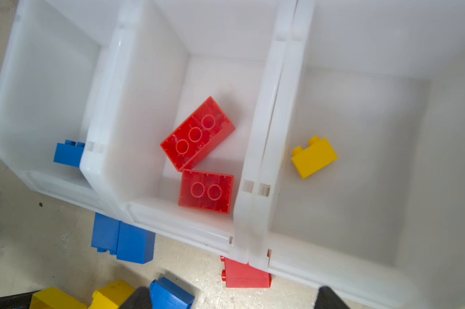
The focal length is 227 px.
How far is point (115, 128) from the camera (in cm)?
16.9
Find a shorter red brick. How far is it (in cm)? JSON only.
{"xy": [206, 191], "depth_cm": 20.1}
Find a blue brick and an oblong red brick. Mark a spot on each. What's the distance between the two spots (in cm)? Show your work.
Blue brick: pixel (68, 154), depth ≈ 23.1 cm
Oblong red brick: pixel (197, 134), depth ≈ 20.9 cm
Gap in the image plane ≈ 13.6 cm
Depth gap = 23.1 − 20.9 = 2.2 cm
Straight-line distance = √(gap in the image plane² + depth gap²) = √(13.6² + 2.2²) = 13.8 cm
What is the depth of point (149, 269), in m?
0.235
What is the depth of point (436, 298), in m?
0.127
